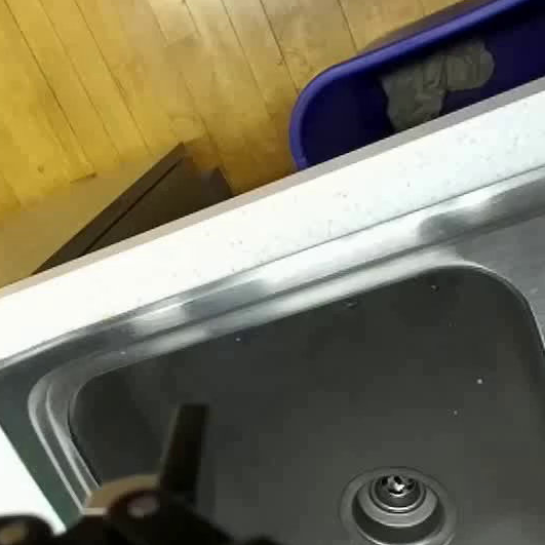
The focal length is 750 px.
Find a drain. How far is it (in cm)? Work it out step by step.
Position in the image: (396, 511)
Endpoints: (340, 510), (454, 518)
Size in the image = sqrt((454 - 340)^2 + (518 - 510)^2) = 114 px
True size: about 11.2 cm
Depth = focal length * true size / size in the image = 750 * 11.2 / 114 = 73.7 cm
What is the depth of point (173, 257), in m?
0.494
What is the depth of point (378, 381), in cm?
66.0
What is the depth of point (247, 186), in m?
1.351
